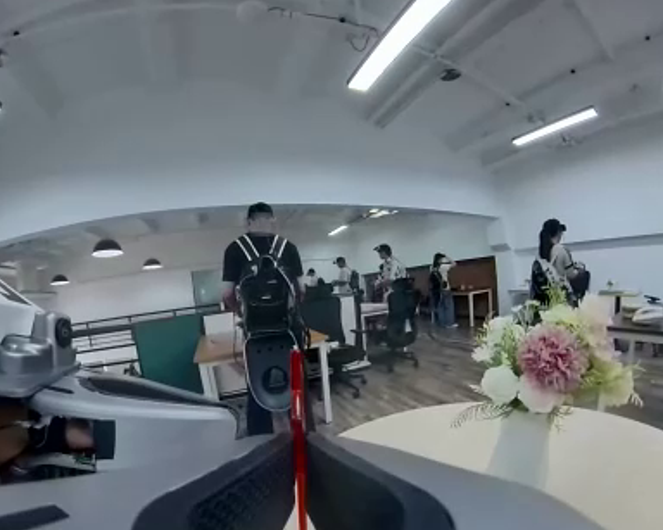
- pixel (304,100) depth: 3.03 m
- larger camera distance pixel (254,64) or pixel (461,254): pixel (461,254)
- viewer distance to pixel (418,387): 2.32 m
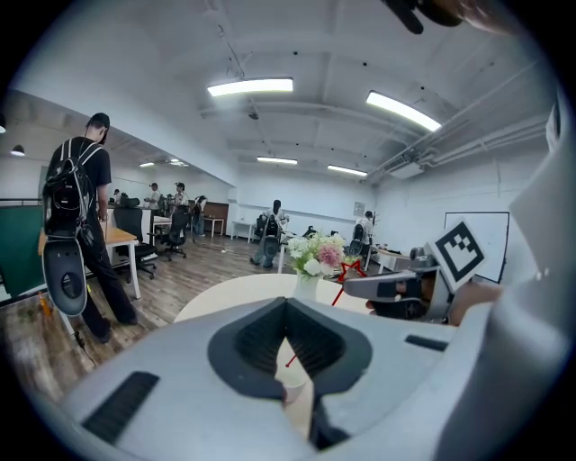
- pixel (312,120) depth: 2.47 m
- larger camera distance pixel (364,266) or pixel (260,210): pixel (260,210)
- viewer distance to pixel (252,238): 4.86 m
